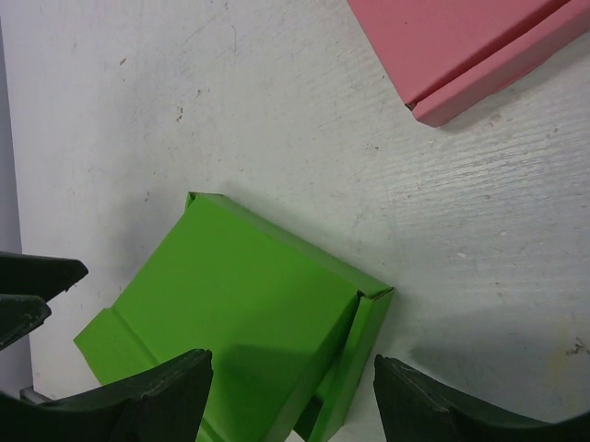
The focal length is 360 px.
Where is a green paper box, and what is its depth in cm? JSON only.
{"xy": [288, 318], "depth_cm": 15.1}
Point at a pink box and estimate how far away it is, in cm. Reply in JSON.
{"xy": [449, 52], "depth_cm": 11.6}
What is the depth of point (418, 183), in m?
0.150
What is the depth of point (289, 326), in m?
0.149
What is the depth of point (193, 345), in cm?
16.6
